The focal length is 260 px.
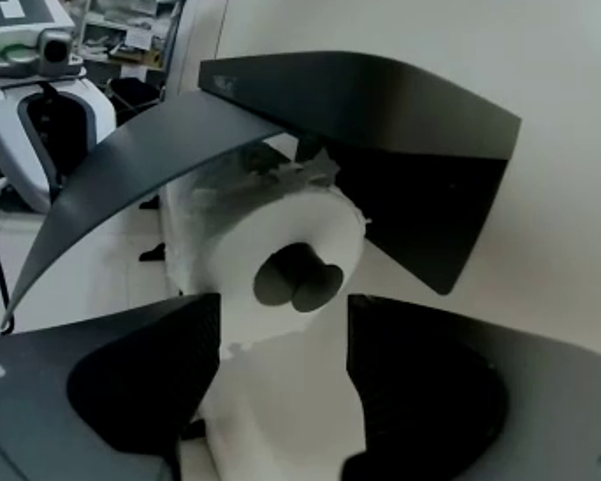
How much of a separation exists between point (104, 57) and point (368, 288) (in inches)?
149.37

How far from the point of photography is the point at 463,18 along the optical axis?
100mm

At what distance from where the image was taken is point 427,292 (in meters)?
0.150

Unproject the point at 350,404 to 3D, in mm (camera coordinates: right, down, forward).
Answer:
(41, 135, 210)

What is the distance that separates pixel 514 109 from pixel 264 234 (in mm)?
128

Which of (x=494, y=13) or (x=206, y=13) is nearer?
(x=494, y=13)

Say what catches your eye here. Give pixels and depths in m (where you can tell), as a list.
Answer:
- white toilet paper roll (275,236): 0.106 m
- dark rod (301,281)

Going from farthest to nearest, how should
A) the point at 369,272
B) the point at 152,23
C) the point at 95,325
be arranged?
the point at 152,23 → the point at 369,272 → the point at 95,325

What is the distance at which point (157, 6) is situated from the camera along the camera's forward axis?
2.047 m

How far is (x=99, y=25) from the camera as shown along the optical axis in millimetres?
1927

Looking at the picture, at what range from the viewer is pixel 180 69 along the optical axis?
4.188 ft

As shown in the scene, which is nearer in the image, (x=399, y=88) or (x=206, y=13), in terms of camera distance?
(x=399, y=88)

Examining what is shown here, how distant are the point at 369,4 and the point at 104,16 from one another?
3777mm

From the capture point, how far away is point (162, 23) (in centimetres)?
221.5

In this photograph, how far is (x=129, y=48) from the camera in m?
2.226

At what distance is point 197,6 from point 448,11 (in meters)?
1.538

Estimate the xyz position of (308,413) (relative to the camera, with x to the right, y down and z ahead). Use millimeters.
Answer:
(9, 177, 261)

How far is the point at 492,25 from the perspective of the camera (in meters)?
0.089
